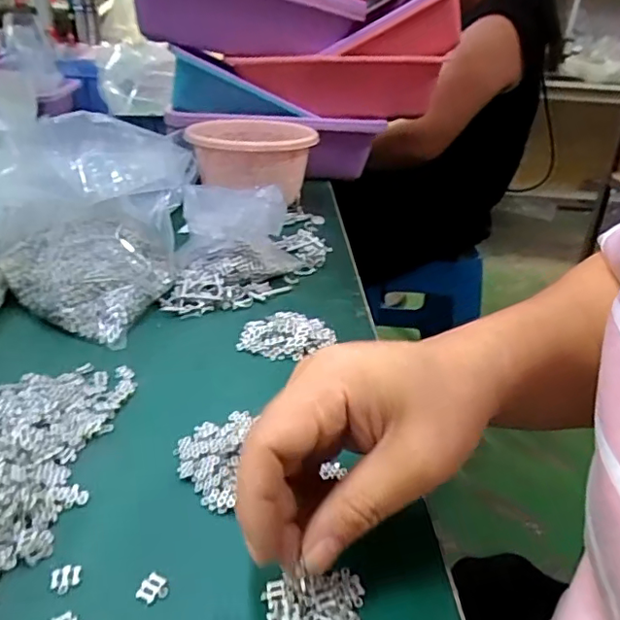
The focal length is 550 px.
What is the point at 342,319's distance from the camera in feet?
1.41

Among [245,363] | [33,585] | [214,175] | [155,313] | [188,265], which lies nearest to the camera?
[33,585]

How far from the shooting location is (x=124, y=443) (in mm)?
297

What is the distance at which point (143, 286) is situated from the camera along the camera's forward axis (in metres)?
0.43

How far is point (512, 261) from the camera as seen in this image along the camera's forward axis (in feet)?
7.75

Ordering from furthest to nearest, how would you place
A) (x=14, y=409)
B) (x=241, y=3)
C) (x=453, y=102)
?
1. (x=453, y=102)
2. (x=241, y=3)
3. (x=14, y=409)

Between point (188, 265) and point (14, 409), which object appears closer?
point (14, 409)

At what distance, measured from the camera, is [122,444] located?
11.66 inches

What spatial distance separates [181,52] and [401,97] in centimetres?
32.3

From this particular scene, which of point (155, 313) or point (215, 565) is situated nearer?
point (215, 565)

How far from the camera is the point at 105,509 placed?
0.26 metres

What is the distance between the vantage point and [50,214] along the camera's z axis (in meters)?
0.46

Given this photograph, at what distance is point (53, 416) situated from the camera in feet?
0.99

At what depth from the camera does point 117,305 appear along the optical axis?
400mm

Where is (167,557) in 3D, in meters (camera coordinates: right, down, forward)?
(-0.060, 0.105, 0.235)

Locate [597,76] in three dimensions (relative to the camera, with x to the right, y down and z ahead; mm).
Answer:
(1067, -869, 2058)

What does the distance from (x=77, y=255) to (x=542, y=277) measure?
7.375ft

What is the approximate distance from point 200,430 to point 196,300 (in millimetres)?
148

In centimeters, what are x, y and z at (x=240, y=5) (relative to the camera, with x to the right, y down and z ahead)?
(-8.3, -36.6, 66.4)

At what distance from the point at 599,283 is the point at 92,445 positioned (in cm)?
28.2

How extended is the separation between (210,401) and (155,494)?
7.6 cm

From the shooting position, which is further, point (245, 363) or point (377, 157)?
point (377, 157)

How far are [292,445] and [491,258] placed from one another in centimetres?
231.4
